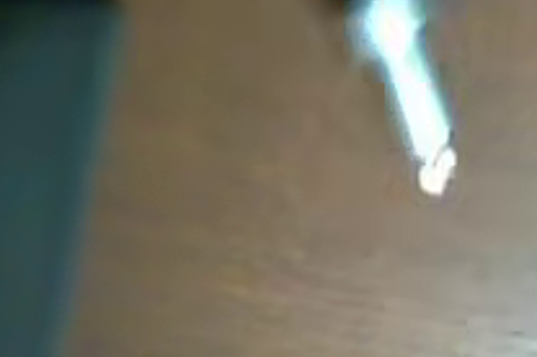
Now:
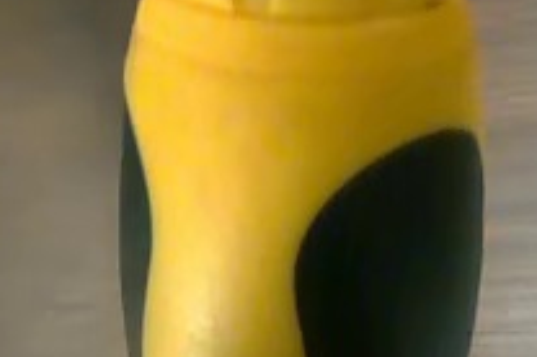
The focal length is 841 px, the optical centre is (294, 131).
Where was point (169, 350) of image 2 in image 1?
moved
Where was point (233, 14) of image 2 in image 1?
out of view
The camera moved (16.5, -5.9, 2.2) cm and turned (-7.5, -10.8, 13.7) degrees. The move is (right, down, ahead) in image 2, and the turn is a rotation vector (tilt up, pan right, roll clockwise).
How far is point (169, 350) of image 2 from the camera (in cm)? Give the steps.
Same point in image 1: it moved, so can't triangulate
Depth ≈ 6.6 cm
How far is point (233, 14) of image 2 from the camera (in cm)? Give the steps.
Same point in image 1: out of view, so can't triangulate
Depth ≈ 6.1 cm
